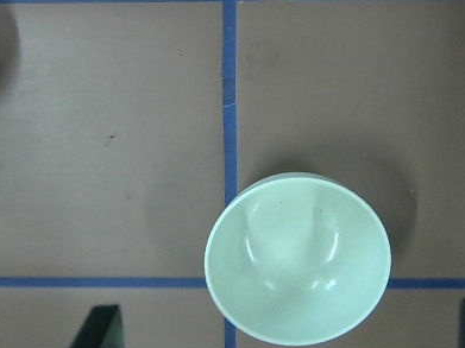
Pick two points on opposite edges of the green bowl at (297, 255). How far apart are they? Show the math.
Real span ~ 13.0 cm
Opposite edges: (217, 221), (378, 301)
Span in the image = sqrt((378 - 217)**2 + (301 - 221)**2) = 180 px
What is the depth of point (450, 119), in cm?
42.5
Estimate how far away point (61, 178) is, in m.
0.446
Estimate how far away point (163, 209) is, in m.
0.451
